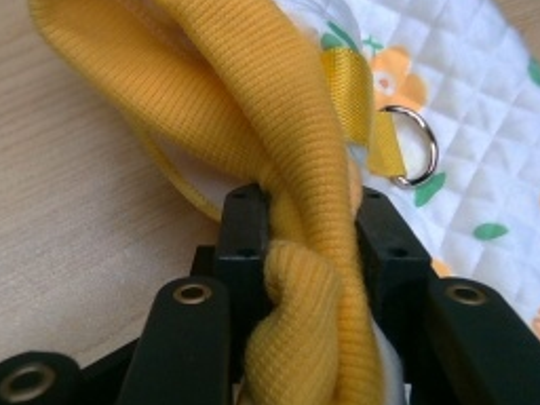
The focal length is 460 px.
At what distance from the camera does point (477,233) appear? No need to be exact. Don't use digits.
Eleven centimetres
How far is point (89,361) away from point (298,334)? No need to be exact. Don't use digits.
Seven centimetres
how far past point (262,357) is point (178,262), depth-wise
No need to be exact. Don't use digits.
Six centimetres
Say the depth of point (298,334). No need to be exact. Don't use digits.
Seven centimetres
depth check: point (89,361) beyond point (425,321)? Return a boolean.
True
Distance of point (435,378) from the lens? No need to be exact. Don't use digits.
Seven centimetres
